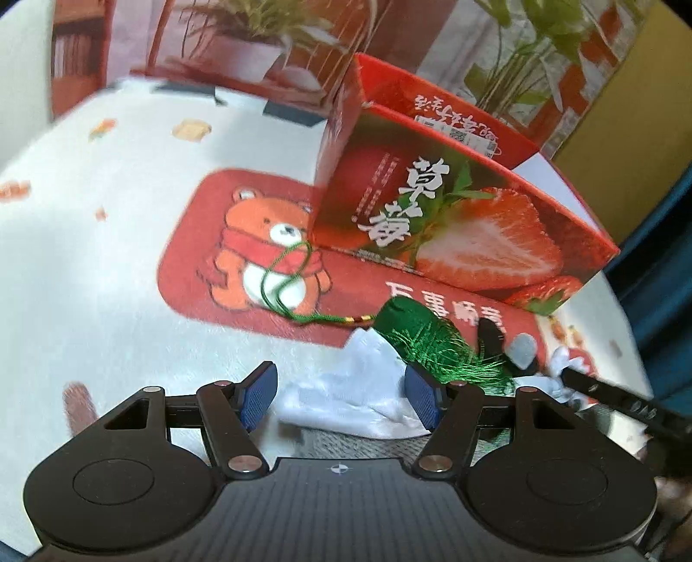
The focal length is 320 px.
What's the depth of point (486, 416) in this frame?
A. 8.5 inches B. 5.5 inches C. 3.6 inches D. 13.1 inches

C. 3.6 inches

does point (337, 431) sit further than 10 inches away from the lens
A. No B. Yes

A. No

Is the distance from the camera to point (268, 426) greater than the distance to point (281, 480)?
A. Yes B. No

A. Yes

